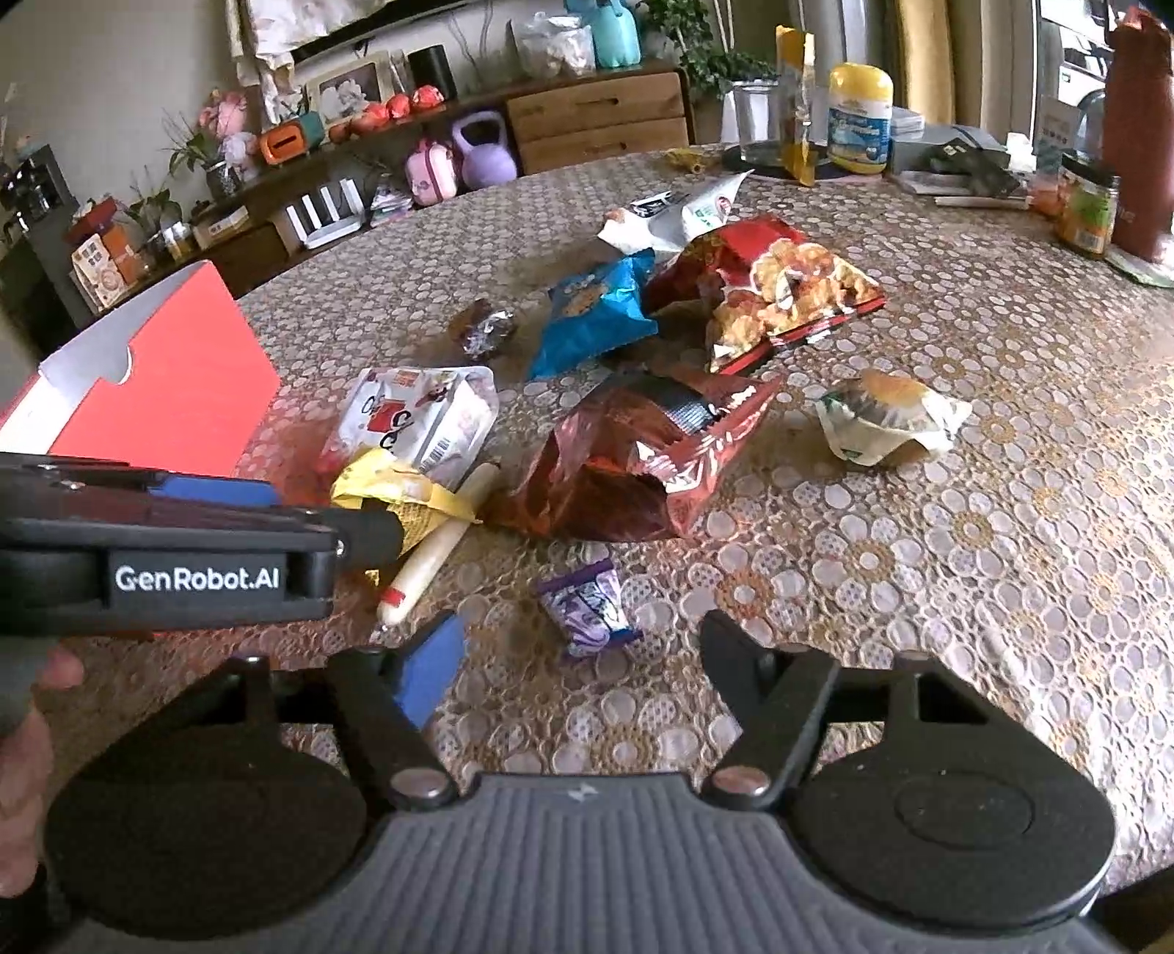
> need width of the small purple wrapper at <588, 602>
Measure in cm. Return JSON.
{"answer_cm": 2.3}
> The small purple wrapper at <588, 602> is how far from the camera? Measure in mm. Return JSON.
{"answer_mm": 178}
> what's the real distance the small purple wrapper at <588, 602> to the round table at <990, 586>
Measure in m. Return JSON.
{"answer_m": 0.148}
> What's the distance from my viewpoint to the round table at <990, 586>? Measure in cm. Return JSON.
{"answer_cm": 15.7}
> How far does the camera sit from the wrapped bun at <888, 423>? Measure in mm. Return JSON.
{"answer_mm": 176}
